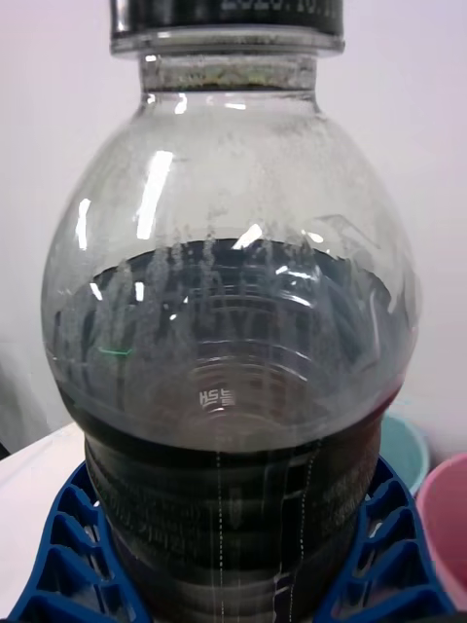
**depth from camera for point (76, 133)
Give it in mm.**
approximately 600 mm

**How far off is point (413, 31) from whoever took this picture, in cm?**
approximately 27.5 cm

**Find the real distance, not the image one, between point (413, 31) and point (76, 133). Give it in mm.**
approximately 504 mm

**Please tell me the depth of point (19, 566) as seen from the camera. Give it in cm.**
approximately 55.7 cm

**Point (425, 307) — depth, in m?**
approximately 0.320 m

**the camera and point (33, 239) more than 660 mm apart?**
yes

